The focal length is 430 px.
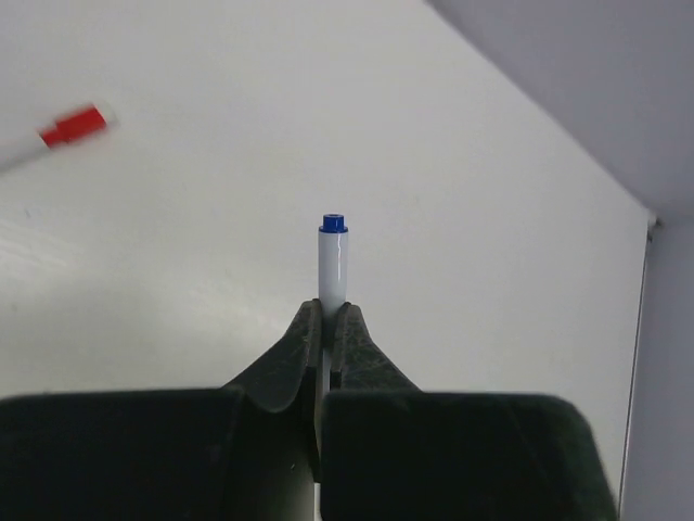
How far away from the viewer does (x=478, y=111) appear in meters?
0.44

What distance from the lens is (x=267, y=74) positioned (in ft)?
1.03

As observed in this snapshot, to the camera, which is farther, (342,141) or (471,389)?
(471,389)

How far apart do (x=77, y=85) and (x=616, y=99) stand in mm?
509

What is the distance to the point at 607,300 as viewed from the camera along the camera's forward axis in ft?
1.87

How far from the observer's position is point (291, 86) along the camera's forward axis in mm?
326

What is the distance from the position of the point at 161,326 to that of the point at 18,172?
0.12 meters

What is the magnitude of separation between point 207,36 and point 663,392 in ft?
2.36

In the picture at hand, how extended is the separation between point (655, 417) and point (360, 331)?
0.68 metres

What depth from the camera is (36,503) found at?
0.03 metres

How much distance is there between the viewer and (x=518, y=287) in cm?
46.6

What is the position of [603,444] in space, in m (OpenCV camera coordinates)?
(0.329, 0.230, 0.544)

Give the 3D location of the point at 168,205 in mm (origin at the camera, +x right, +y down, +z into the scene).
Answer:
(-118, -39, 274)

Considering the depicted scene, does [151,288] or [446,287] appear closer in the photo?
[151,288]

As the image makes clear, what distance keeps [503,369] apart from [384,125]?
0.28 metres

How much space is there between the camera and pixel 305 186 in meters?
0.33

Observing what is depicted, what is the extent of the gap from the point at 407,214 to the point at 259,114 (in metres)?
0.15

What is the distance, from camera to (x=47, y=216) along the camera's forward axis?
0.780ft

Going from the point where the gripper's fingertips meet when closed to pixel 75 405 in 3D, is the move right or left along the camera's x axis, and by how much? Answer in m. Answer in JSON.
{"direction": "left", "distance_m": 0.016}

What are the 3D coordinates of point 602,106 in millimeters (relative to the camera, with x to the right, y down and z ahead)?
(288, -182, 479)

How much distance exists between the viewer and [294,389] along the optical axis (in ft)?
0.25

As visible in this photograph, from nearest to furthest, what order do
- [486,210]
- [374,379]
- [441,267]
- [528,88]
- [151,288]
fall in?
1. [374,379]
2. [151,288]
3. [441,267]
4. [486,210]
5. [528,88]

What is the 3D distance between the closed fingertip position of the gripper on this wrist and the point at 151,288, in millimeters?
166

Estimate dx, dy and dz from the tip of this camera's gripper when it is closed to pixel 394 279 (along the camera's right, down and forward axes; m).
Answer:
(0.044, -0.005, 0.222)

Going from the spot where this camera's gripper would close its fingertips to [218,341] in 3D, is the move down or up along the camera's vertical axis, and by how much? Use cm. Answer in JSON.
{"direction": "down", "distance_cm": 3.4}

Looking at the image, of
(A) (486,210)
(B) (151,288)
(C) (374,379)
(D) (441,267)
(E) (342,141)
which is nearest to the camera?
(C) (374,379)
